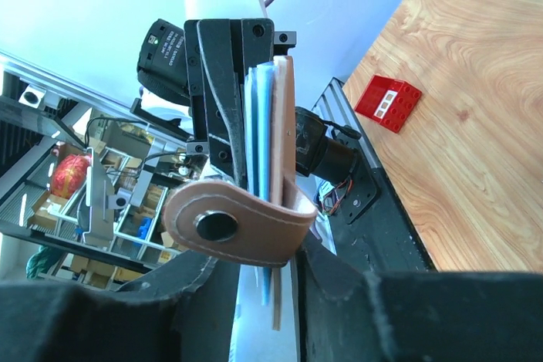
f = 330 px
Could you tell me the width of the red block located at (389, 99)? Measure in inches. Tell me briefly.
Something like 2.4 inches.
